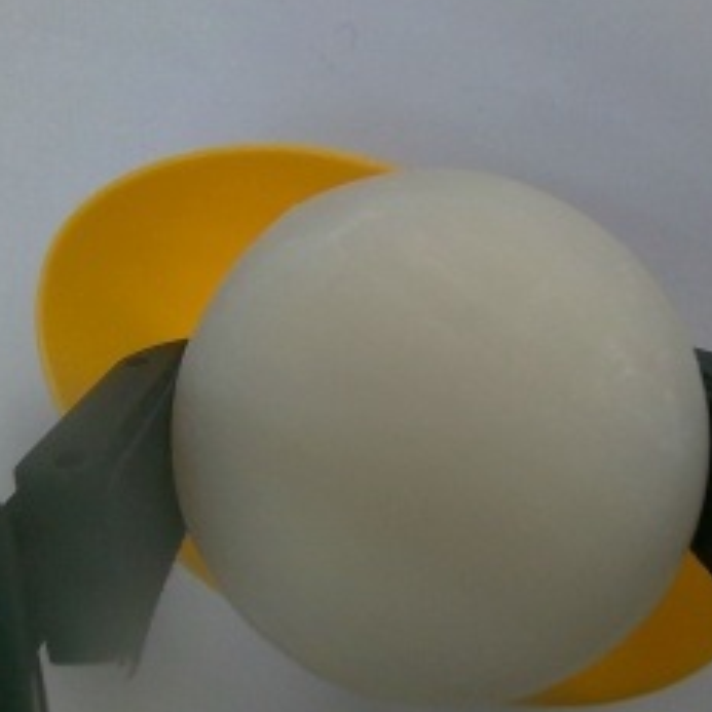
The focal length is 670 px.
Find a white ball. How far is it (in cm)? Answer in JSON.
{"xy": [442, 417], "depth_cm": 6.7}
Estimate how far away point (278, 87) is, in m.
0.187
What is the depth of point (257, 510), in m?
0.071
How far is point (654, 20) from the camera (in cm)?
17.2
